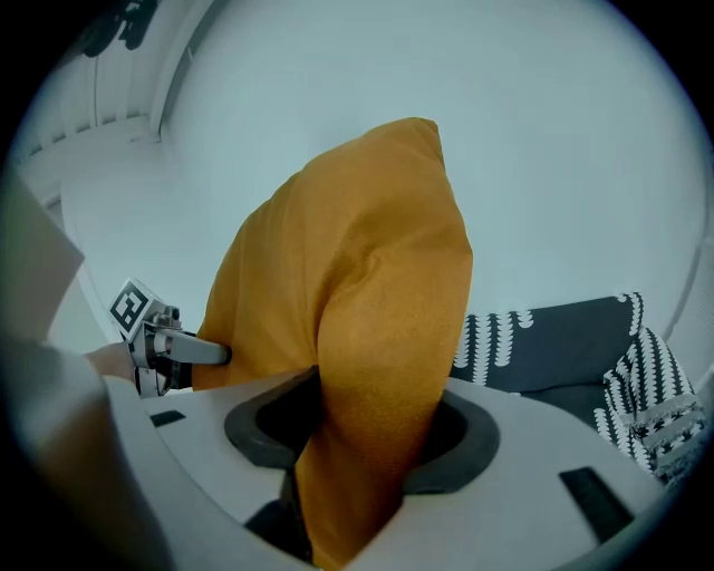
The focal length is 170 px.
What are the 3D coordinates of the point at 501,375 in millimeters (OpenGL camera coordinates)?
(463, -297, -410)

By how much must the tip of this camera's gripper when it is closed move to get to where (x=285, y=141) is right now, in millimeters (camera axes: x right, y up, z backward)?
(-265, 583, -377)

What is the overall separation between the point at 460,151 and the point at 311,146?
450mm

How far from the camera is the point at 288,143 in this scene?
0.482 metres

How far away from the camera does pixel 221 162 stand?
664mm

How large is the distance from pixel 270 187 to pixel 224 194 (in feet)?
1.519

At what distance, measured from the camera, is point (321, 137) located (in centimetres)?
43.2

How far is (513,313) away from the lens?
404 mm

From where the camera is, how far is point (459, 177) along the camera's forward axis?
343 mm

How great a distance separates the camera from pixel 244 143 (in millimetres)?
550

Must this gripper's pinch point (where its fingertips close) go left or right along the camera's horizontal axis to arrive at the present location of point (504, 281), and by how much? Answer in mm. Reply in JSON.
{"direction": "right", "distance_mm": 427}

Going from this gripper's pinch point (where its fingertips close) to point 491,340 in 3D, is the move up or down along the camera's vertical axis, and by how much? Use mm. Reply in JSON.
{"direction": "down", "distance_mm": 121}

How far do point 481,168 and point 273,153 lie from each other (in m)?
0.707

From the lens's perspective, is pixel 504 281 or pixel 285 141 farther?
pixel 285 141

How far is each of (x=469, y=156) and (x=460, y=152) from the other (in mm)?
24

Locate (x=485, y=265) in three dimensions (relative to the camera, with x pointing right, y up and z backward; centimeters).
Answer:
(35.7, 5.1, -40.7)

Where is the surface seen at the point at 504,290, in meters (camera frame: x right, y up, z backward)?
(0.429, -0.019, -0.405)

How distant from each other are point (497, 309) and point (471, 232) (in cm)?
25.9

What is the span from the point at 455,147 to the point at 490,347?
56.9cm

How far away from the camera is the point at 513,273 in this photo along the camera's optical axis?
37.5 cm

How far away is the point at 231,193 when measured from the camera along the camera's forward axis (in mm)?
736

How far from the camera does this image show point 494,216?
344 millimetres
